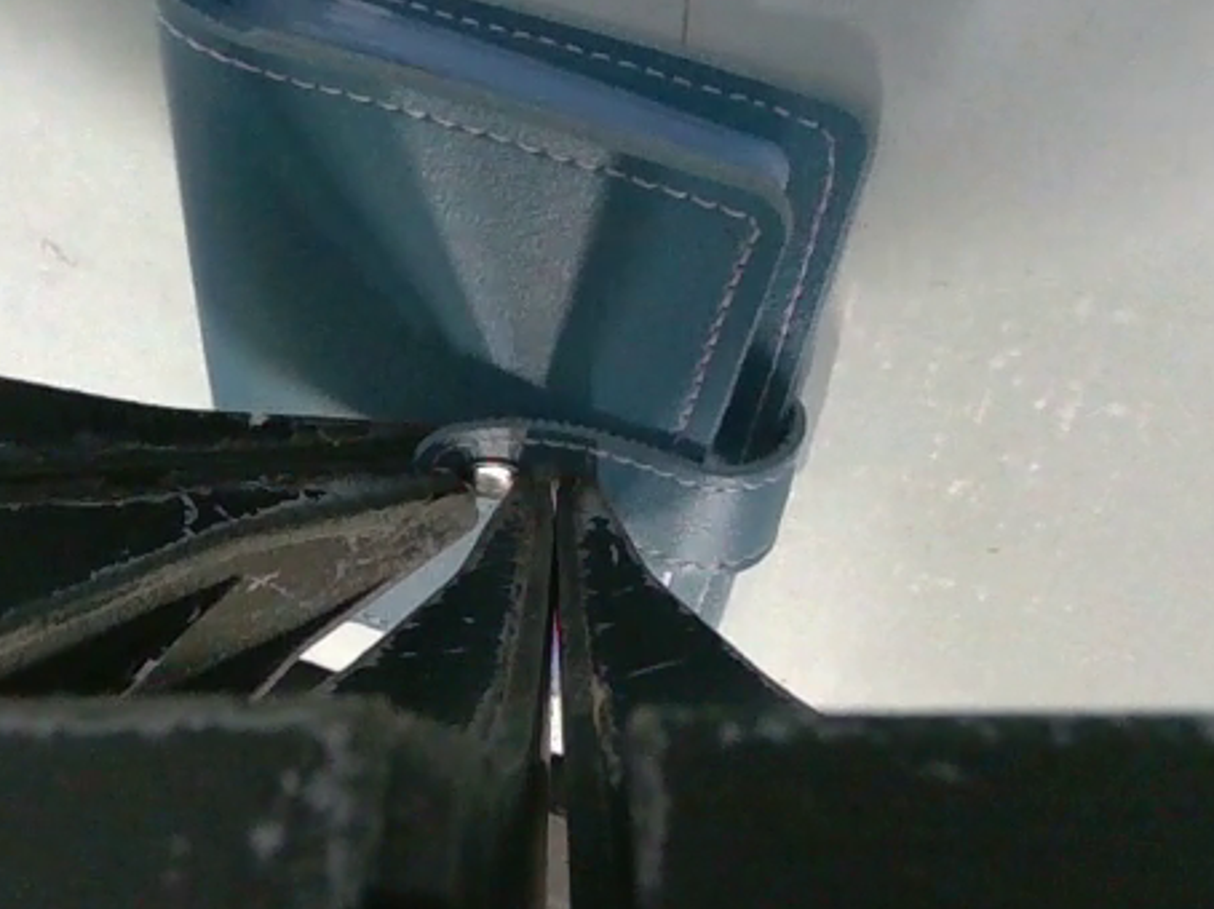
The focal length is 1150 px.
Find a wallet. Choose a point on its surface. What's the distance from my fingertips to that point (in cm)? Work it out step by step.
Where the fingertips would meet: pixel (556, 501), depth ≈ 14.9 cm
Wallet: pixel (514, 209), depth ≈ 12.0 cm
Ahead = object depth - fingertip depth = 12.0 - 14.9 = -2.9 cm
Right of the fingertips ≈ -0.4 cm
Down from the fingertips ≈ -3.4 cm
Distance = √(ahead² + right² + down²) = √((-2.9)² + (-0.4)² + (-3.4)²) = 4.5 cm
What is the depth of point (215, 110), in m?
0.13
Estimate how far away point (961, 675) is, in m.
0.17
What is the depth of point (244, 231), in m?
0.14
